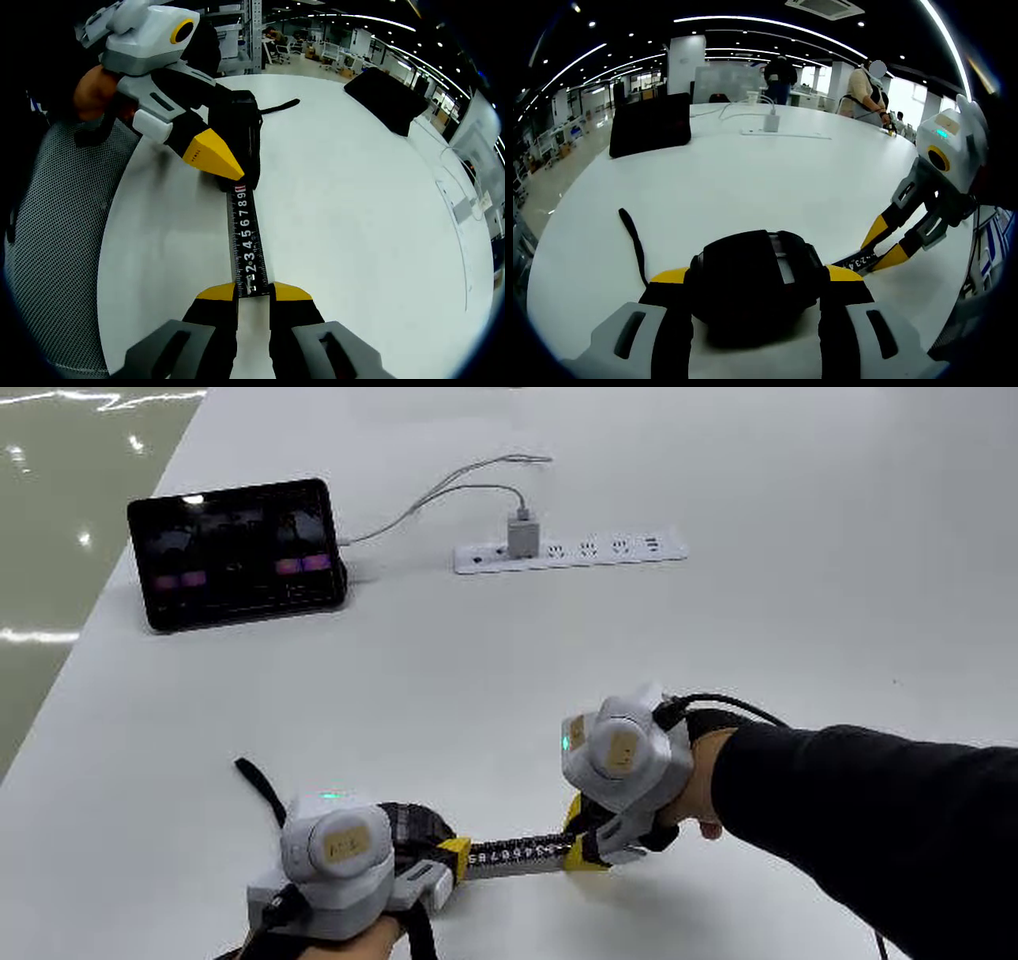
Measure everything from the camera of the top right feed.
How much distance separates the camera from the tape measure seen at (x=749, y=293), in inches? 2.7 inches
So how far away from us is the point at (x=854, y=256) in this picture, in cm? 15.6 centimetres
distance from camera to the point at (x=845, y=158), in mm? 414 millimetres
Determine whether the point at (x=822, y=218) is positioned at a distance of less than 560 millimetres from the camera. Yes
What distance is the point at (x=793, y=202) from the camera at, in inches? 9.7 inches
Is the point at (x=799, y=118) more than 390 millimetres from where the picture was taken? Yes
